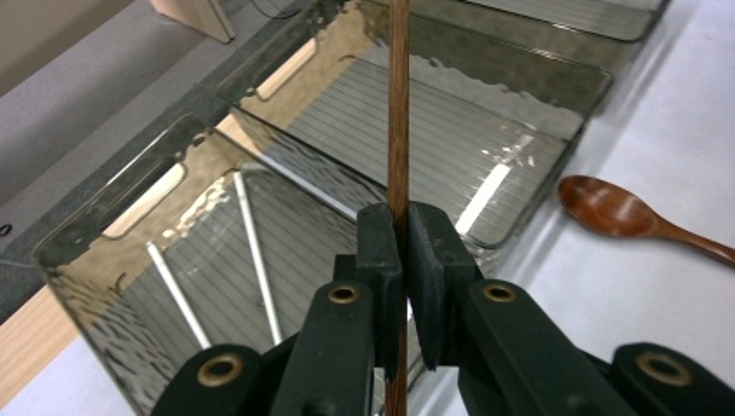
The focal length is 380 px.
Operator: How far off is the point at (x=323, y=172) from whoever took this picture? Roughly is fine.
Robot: Roughly 11 inches.
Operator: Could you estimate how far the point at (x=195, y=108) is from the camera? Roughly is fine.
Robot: Roughly 59 inches.
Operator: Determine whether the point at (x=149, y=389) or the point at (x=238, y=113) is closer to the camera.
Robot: The point at (x=149, y=389).
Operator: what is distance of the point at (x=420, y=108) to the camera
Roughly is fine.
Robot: Roughly 14 inches.
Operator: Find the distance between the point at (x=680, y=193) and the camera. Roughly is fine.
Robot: Roughly 11 inches.
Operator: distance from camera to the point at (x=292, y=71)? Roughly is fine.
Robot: Roughly 14 inches.
